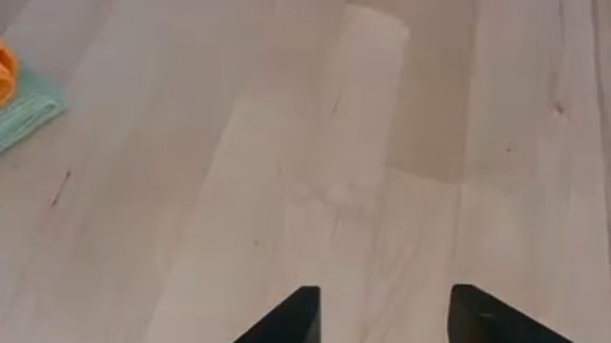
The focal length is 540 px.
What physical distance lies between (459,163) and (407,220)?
57 millimetres

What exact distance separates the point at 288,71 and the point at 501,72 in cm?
14.9

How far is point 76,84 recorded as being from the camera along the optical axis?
322mm

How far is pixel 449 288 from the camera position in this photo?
0.281 m

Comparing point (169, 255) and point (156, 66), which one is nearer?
point (169, 255)

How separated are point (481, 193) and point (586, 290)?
8.0 cm

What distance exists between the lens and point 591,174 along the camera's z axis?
33.9 centimetres

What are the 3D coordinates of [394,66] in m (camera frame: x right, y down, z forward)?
(0.060, -0.070, 0.366)

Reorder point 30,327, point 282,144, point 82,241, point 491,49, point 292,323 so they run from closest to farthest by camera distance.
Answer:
point 292,323, point 30,327, point 82,241, point 282,144, point 491,49

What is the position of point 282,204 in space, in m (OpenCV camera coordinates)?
(-0.012, 0.019, 0.296)

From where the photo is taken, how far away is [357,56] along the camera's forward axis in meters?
0.367

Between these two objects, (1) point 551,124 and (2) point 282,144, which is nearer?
(2) point 282,144

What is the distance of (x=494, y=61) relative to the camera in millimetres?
384

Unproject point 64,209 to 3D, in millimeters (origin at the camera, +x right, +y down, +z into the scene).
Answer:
(-121, 20, 277)

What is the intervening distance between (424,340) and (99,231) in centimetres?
17.1

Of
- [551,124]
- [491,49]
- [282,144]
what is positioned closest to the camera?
[282,144]

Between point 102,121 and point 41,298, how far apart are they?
0.344 feet

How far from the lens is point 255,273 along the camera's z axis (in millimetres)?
272

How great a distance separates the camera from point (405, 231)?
0.973 ft

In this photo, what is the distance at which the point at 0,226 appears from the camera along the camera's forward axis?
26.8 centimetres

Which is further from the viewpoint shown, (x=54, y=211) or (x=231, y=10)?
(x=231, y=10)

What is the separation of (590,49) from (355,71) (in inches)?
7.54

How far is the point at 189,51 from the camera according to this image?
0.348 meters
